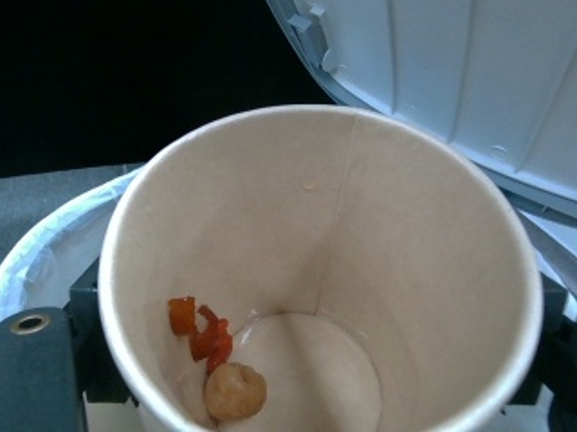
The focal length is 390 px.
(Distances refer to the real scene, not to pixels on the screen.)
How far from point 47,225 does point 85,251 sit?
0.024 metres

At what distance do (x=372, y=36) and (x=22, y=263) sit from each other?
0.171 metres

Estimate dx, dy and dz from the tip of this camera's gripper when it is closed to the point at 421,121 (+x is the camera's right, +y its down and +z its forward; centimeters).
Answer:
(6.5, -5.4, 8.7)

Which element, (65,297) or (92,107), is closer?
(65,297)

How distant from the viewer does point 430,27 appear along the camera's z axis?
0.150 metres

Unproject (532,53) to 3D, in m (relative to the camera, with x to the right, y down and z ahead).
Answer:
(0.077, -0.052, 0.130)

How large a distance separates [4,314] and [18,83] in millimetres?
573

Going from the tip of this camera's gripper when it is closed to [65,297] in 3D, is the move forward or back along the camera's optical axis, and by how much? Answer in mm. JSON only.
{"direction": "forward", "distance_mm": 49}

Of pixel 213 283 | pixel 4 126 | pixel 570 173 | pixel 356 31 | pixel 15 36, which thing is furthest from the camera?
pixel 4 126

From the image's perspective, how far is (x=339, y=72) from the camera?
0.215 metres

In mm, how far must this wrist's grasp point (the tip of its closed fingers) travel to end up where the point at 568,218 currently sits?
132

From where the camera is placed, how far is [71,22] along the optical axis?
0.518m

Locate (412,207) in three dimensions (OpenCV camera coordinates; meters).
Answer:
(0.030, -0.002, 0.099)

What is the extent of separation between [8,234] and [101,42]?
3.079 ft

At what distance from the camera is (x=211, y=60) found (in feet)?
2.007

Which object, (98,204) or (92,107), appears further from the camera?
(92,107)

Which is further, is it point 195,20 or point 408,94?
point 195,20

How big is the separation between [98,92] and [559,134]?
24.25 inches

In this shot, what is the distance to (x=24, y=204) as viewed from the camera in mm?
1277

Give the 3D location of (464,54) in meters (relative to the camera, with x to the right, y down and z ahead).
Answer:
(0.065, -0.060, 0.149)

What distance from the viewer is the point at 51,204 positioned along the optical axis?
1294 millimetres

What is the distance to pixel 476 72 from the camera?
152 millimetres

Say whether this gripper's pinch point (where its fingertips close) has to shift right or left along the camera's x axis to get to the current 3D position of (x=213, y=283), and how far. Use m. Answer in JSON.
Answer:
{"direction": "left", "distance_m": 0.024}

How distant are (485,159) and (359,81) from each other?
0.073 m

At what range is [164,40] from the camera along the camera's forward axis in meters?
0.570

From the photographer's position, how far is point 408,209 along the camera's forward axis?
99mm

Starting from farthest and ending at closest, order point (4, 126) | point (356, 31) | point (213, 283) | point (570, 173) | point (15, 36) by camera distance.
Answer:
point (4, 126)
point (15, 36)
point (356, 31)
point (570, 173)
point (213, 283)
